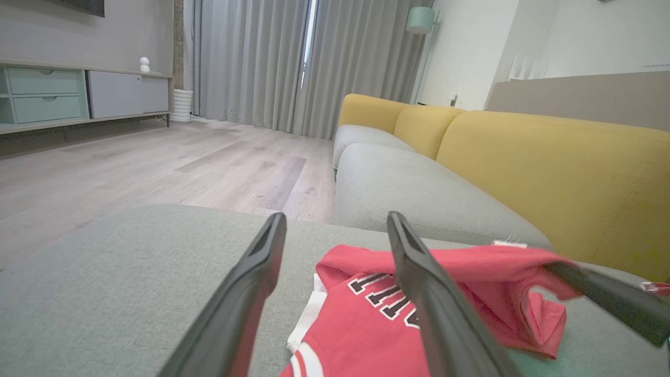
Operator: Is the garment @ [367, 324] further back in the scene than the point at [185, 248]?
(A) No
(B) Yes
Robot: (A)
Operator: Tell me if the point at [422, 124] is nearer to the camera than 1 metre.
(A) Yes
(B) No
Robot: (B)
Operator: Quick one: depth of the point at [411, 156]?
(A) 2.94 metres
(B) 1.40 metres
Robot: (B)
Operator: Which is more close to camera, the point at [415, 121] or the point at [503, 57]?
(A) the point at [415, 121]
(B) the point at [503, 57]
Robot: (B)
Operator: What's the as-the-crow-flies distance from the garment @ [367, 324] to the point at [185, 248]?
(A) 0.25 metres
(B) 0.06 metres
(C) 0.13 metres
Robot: (A)
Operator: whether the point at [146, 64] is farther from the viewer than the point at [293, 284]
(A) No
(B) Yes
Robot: (B)
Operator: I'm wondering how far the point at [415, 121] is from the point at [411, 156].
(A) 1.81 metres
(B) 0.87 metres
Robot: (B)
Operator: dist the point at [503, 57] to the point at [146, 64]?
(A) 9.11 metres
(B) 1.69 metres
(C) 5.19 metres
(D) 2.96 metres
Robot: (D)
